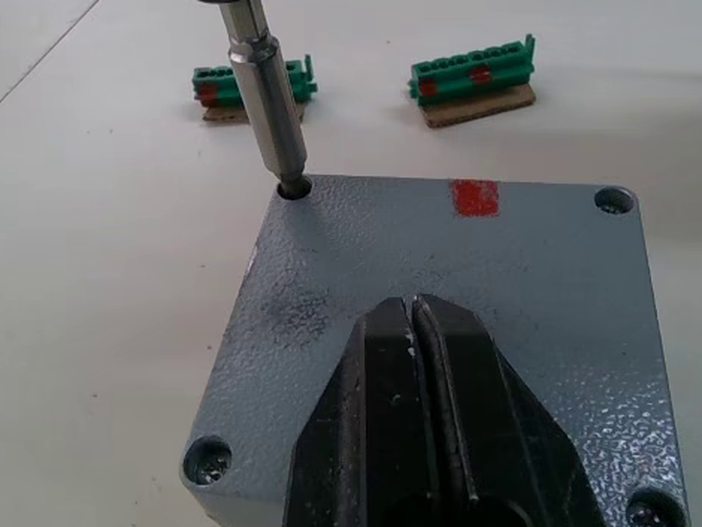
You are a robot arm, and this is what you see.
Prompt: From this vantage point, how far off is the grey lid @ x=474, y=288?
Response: 107 mm.

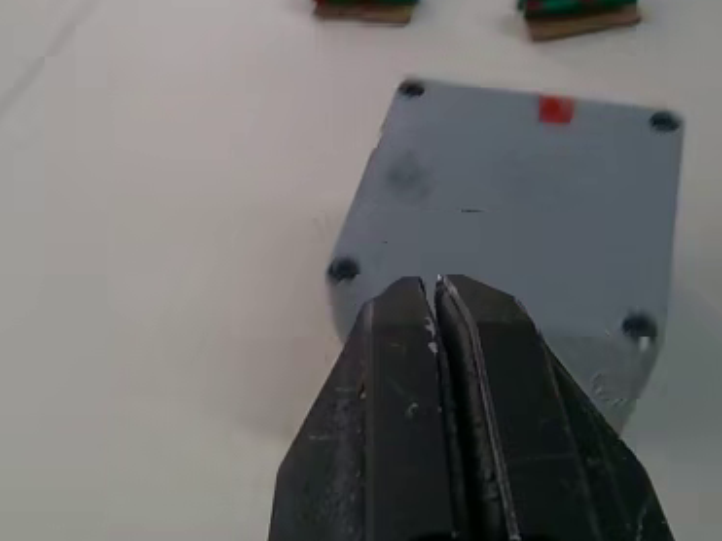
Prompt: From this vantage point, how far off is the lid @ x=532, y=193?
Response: 180 mm.

